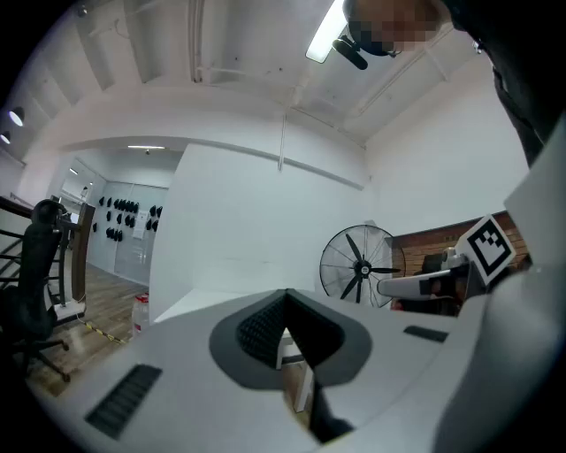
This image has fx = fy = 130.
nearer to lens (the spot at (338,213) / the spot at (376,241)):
The spot at (376,241)
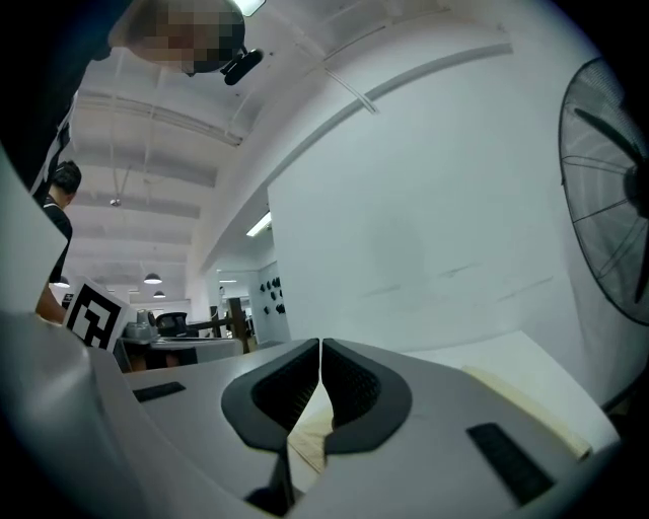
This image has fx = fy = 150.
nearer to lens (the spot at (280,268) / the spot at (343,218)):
The spot at (343,218)
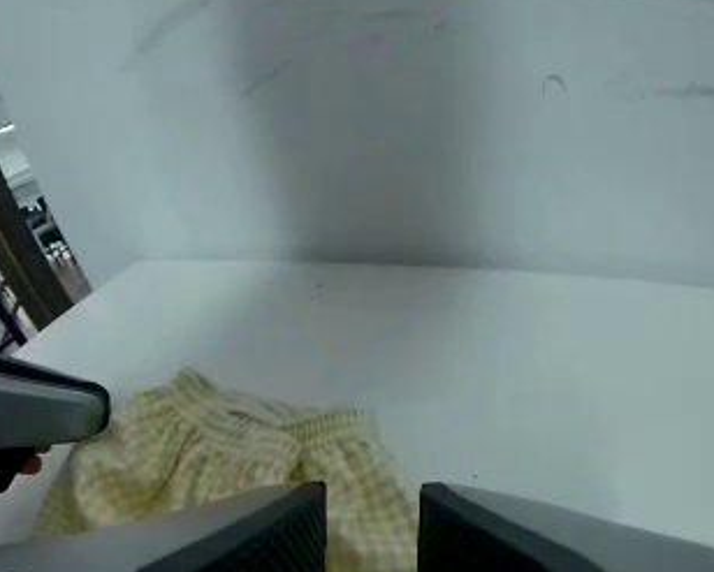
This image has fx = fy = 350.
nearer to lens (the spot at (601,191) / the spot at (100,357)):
The spot at (601,191)
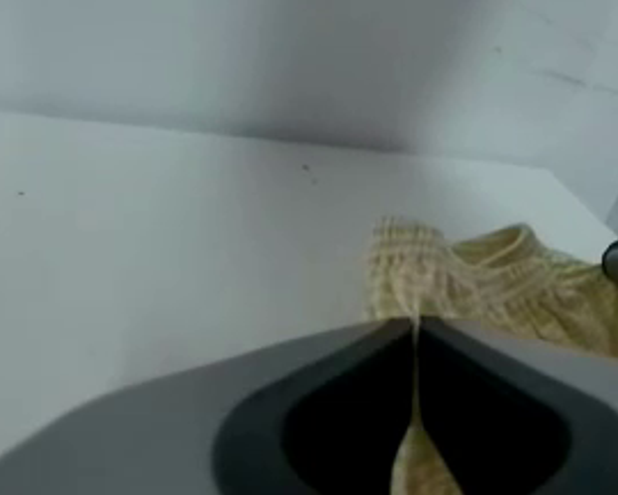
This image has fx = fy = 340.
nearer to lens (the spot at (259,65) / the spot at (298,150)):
The spot at (259,65)
